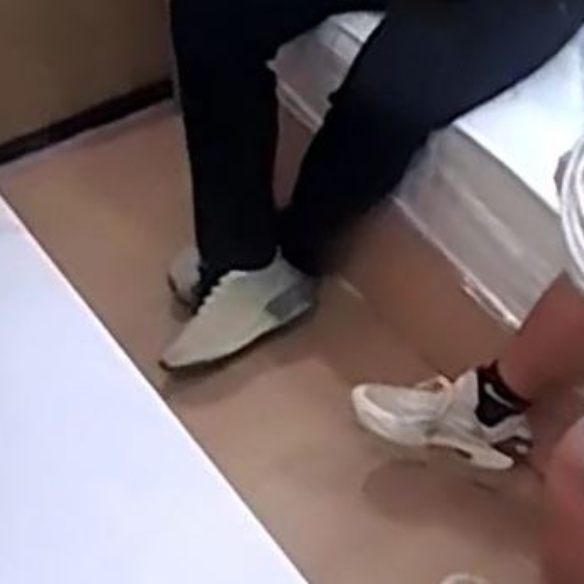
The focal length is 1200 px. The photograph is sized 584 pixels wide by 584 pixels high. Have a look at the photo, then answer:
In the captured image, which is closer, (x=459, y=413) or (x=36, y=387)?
(x=36, y=387)

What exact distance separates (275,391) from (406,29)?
0.622 meters

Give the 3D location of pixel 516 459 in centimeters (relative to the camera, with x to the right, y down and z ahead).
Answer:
(34.1, 25.4, 179.3)

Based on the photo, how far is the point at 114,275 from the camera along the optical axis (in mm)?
2147

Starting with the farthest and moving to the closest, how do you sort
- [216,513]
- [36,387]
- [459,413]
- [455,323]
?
1. [455,323]
2. [459,413]
3. [36,387]
4. [216,513]

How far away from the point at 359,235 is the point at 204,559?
129.5 cm

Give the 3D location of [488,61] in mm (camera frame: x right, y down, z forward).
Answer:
(317, -370, 1948)

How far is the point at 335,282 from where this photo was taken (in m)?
2.066

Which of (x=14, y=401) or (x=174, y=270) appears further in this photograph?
(x=174, y=270)

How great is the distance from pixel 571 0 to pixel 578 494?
0.953 m

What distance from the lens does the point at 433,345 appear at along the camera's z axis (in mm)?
1969

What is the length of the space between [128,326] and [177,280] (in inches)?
4.63

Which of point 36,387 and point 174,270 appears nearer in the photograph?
point 36,387

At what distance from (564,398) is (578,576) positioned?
375mm

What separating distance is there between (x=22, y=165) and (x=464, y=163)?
0.900 metres

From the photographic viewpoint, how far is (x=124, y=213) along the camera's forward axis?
87.81 inches

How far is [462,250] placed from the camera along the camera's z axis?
188.4cm

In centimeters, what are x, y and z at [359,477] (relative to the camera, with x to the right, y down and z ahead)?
(10.9, 30.3, 193.5)

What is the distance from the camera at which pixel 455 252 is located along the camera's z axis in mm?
1890

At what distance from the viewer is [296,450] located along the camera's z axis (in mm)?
1967

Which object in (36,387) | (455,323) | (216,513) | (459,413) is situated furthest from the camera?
(455,323)

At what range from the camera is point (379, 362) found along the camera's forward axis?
79.10 inches

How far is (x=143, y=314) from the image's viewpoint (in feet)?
6.897
